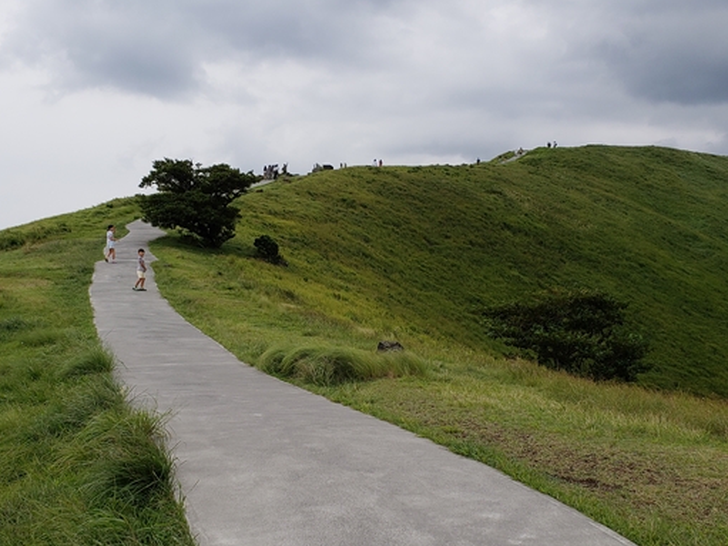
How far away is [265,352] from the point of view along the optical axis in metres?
11.6

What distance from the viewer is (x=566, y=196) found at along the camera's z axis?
2704 inches

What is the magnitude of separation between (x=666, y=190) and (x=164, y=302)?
70518 mm

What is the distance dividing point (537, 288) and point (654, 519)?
41358 mm

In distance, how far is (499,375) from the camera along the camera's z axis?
1321cm

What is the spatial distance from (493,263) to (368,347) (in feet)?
114

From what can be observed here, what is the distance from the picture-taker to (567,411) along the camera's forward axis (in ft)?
30.0

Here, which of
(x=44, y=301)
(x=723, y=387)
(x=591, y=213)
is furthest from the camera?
(x=591, y=213)

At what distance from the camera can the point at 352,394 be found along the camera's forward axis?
9417mm

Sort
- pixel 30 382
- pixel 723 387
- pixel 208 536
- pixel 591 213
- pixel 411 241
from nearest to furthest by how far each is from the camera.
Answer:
pixel 208 536
pixel 30 382
pixel 723 387
pixel 411 241
pixel 591 213

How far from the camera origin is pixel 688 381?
3516 centimetres

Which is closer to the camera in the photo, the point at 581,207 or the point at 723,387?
the point at 723,387

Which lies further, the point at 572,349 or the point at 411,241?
the point at 411,241

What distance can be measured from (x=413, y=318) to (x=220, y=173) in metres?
12.0

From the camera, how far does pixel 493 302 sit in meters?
40.9

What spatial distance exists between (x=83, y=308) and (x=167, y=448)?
1266cm

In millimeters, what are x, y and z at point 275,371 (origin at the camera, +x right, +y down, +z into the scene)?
(-1348, 1498, 10929)

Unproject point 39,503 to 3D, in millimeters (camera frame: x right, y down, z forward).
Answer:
(-2580, 1834, 5562)

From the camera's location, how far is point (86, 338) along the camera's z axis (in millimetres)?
13012

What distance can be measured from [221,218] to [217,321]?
18.3 metres

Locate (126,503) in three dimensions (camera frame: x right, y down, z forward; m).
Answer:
(-1.72, 1.67, 5.10)

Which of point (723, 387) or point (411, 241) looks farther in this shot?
point (411, 241)

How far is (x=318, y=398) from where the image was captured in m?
9.16
